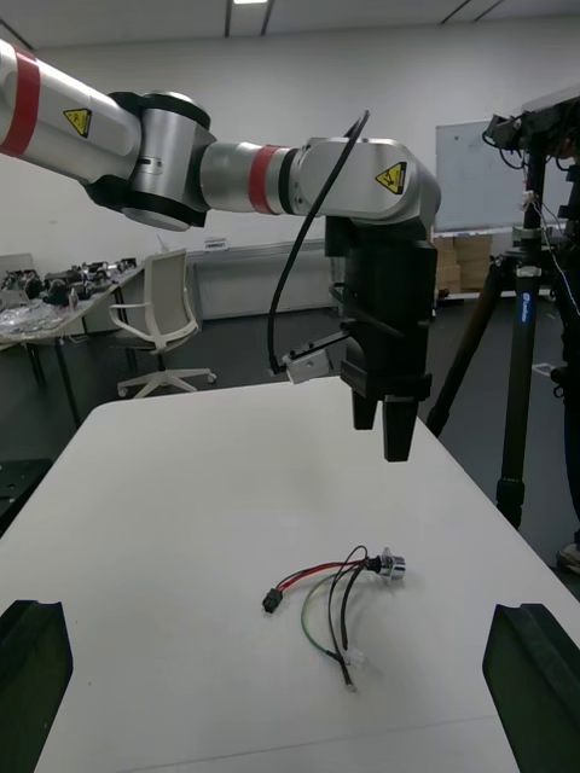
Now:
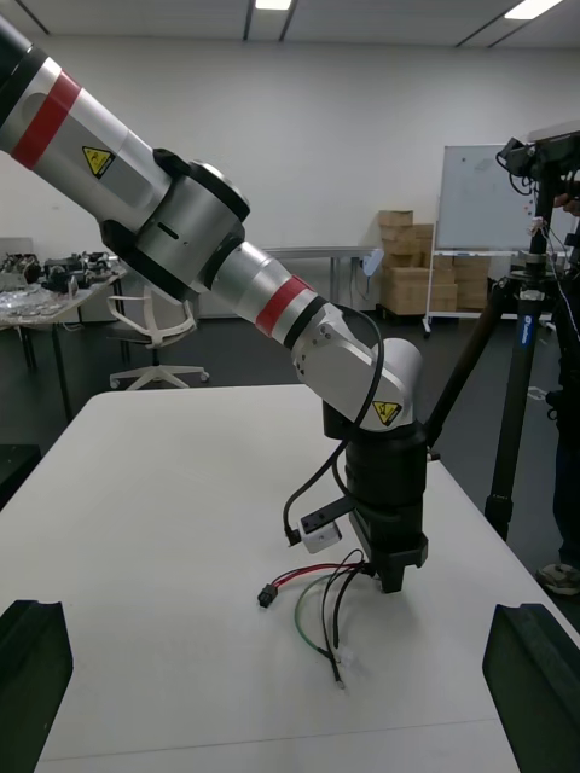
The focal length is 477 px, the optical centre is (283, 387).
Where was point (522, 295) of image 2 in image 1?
[519, 272]
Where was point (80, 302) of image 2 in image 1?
[82, 313]
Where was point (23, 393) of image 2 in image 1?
[33, 408]
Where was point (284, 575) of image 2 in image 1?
[288, 578]
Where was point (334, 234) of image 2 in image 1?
hidden
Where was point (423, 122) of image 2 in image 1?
[413, 104]
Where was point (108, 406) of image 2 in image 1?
[110, 417]
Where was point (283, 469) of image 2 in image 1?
[286, 468]
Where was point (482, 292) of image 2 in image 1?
[485, 271]
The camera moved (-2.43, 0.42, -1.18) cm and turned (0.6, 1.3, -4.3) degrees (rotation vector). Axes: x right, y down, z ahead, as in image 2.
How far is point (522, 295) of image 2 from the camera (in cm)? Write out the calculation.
In image 1: (519, 272)
Lens distortion: small
Corrected for the turn = (519, 272) rotated by (-0.6, -1.3, 4.3) degrees = (513, 296)
Parallax in x = 513 − 522 = -9 px, too small to triangulate
Estimated depth ≈ 96.2 cm
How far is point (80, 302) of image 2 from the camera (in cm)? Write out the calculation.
In image 1: (82, 313)
Lens distortion: small
Corrected for the turn = (82, 313) rotated by (-0.6, -1.3, 4.3) degrees = (76, 302)
Parallax in x = 76 − 80 = -4 px, too small to triangulate
Estimated depth ≈ 264.8 cm
